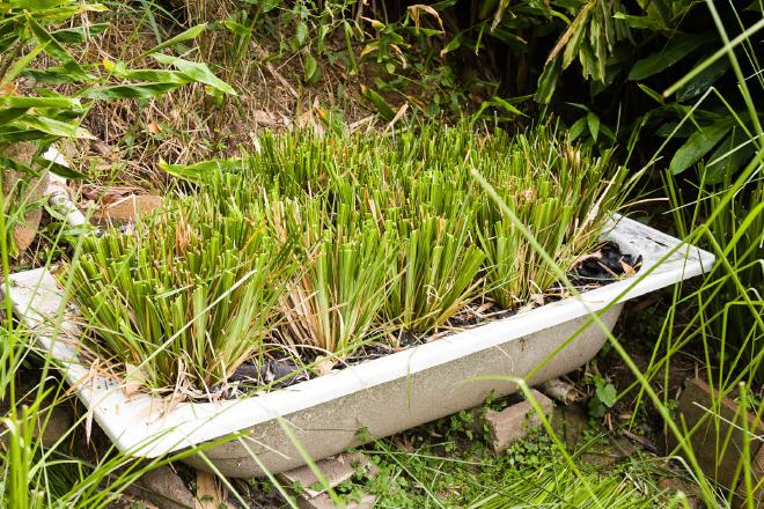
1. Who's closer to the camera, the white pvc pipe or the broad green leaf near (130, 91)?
Looking at the white pvc pipe and the broad green leaf near (130, 91), the camera sits closer to the broad green leaf.
